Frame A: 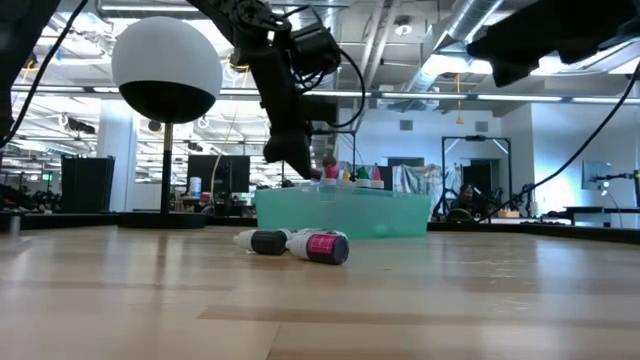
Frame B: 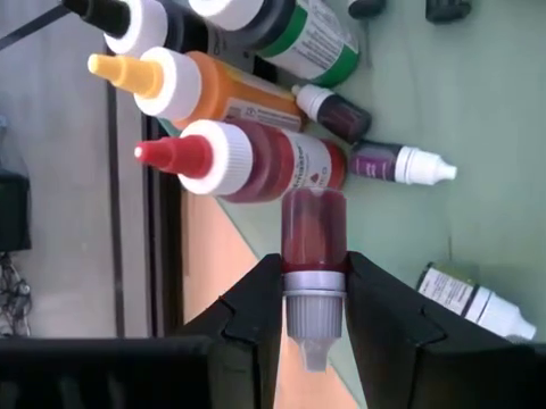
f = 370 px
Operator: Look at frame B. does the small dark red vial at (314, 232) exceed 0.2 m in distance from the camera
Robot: no
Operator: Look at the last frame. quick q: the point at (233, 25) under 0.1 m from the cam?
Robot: no
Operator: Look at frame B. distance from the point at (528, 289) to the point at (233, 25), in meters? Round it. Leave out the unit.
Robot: 0.16
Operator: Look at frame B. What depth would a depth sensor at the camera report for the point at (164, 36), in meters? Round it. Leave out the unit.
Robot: 0.16
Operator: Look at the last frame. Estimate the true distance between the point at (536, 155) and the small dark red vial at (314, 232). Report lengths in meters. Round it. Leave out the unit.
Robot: 0.12
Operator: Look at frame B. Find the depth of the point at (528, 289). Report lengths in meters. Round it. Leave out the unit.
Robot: 0.16
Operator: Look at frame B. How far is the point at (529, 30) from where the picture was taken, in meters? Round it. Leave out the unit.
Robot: 0.15
